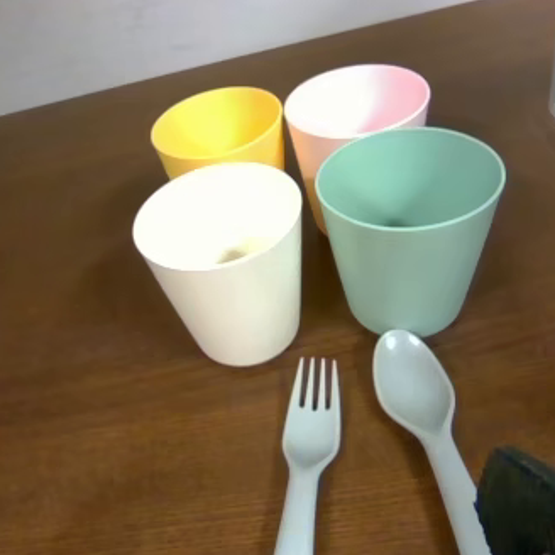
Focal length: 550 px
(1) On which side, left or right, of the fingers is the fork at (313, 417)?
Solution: Right
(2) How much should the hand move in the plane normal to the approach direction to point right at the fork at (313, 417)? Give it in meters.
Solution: Right by 0.042 meters, down by 0.094 meters
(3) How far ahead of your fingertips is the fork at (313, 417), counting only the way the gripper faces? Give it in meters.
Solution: About 0.131 meters
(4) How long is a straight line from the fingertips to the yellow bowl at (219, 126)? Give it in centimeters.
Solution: About 28.5 centimeters
